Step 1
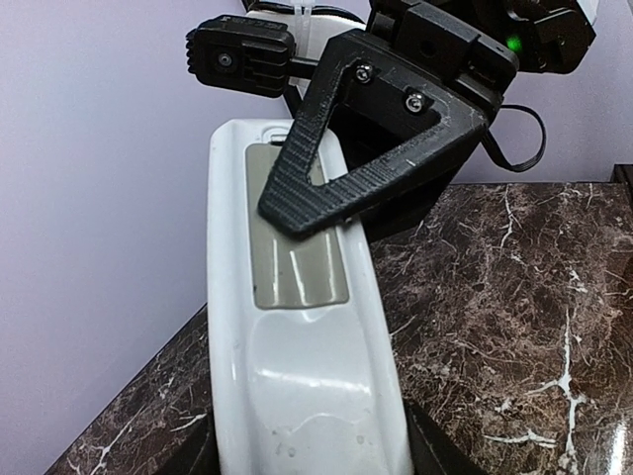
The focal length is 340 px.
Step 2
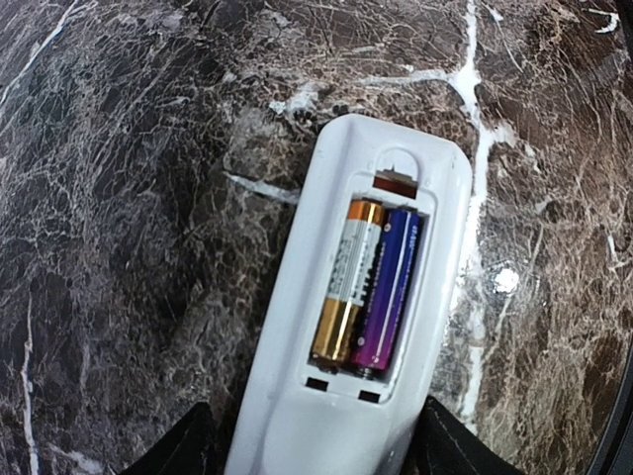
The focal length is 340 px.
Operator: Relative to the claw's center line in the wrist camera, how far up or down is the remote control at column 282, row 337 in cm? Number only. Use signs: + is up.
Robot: 3.0
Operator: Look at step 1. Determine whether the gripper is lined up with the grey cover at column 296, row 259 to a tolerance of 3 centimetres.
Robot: No.
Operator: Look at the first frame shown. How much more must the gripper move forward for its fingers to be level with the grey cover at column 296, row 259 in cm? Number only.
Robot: 1.6
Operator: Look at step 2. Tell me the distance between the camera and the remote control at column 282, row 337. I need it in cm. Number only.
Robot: 8.4
